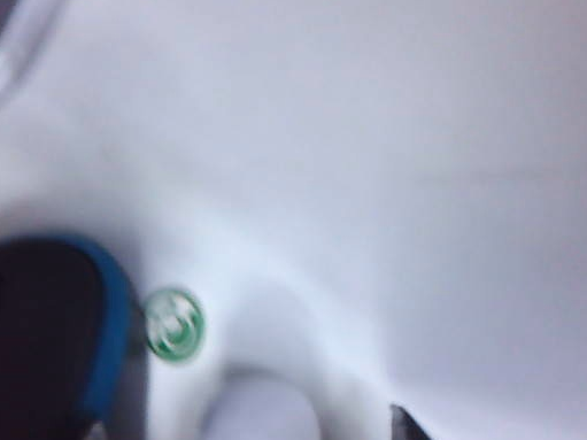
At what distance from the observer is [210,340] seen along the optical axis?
0.127 metres

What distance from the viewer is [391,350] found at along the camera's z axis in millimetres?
115

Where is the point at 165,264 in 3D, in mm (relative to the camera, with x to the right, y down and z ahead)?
(-32, 11, 130)

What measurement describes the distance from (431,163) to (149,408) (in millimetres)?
91

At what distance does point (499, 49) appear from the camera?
4.22 inches

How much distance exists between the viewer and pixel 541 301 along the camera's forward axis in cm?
10.6

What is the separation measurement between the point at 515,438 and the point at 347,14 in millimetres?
97

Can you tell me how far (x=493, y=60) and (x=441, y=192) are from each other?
0.095 feet

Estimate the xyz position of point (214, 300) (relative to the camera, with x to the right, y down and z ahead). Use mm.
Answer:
(-19, 20, 127)

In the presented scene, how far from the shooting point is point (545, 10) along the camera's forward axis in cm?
10.4

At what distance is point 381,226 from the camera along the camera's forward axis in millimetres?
115

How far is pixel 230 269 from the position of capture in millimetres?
126

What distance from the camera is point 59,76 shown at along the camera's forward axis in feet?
0.454

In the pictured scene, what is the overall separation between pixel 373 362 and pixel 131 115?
0.084 m

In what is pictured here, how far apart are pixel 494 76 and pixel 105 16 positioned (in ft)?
0.315

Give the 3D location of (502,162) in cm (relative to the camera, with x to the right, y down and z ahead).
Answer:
(4.3, -1.2, 10.7)

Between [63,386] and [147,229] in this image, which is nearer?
[63,386]

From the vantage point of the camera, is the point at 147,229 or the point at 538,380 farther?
the point at 147,229

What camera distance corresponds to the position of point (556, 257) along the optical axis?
0.105 metres

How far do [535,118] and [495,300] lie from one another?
0.038 metres

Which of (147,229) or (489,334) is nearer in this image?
(489,334)
